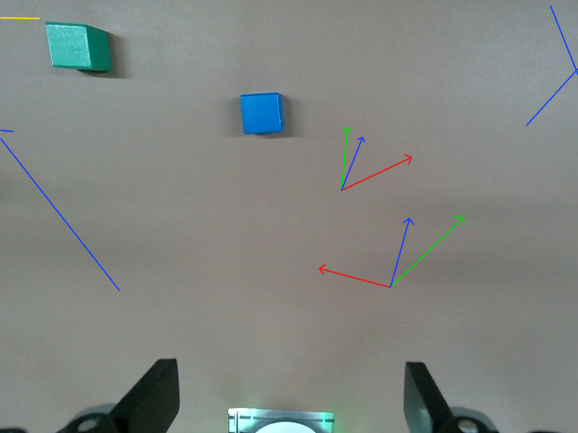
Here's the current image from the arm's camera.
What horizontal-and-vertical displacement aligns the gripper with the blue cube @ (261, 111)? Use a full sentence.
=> Before approaching the blue cube @ (261, 111), the arm must first move 6.3 cm left and 17.4 cm up.
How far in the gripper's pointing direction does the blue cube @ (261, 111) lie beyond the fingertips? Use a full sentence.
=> Along the gripper's pointing direction, the blue cube @ (261, 111) lies ahead of the fingertips by 35.9 cm.
